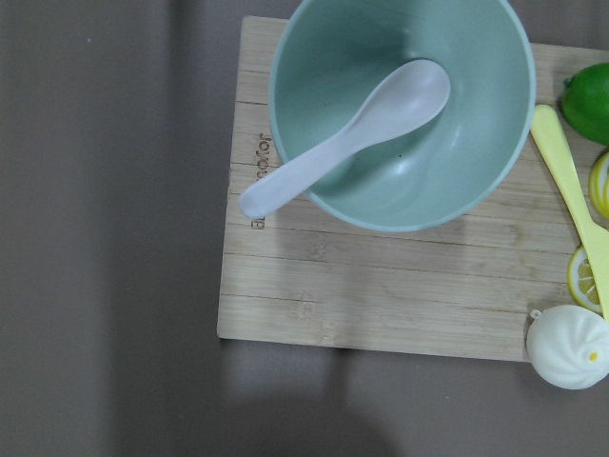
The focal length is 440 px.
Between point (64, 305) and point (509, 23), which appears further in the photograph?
point (64, 305)

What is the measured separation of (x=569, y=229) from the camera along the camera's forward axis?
33.2cm

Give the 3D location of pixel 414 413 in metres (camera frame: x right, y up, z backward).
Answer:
(0.087, -0.149, -0.351)

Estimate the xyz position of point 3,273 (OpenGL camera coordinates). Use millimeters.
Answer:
(-235, -36, -341)

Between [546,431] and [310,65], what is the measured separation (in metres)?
0.34

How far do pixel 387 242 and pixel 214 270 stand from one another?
0.444 ft

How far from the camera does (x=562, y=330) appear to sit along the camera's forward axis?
12.10 inches

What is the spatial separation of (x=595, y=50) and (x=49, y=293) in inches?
17.96

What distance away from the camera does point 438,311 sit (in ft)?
1.09

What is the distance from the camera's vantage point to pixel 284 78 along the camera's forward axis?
8.91 inches

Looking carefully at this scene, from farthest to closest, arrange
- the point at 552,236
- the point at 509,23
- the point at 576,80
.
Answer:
1. the point at 552,236
2. the point at 576,80
3. the point at 509,23

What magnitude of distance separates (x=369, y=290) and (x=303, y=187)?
145 mm

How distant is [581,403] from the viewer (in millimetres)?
352

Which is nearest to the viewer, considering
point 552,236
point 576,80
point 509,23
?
point 509,23

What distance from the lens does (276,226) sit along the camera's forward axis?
0.33 m

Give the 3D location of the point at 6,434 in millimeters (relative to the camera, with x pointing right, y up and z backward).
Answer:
(-238, -165, -347)

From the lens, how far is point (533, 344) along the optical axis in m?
0.32

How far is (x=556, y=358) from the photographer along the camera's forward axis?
1.005ft

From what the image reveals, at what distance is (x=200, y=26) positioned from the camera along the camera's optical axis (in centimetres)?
33.6

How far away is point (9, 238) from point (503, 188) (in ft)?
1.25

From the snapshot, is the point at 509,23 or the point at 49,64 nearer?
the point at 509,23

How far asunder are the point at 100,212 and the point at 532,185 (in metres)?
0.33
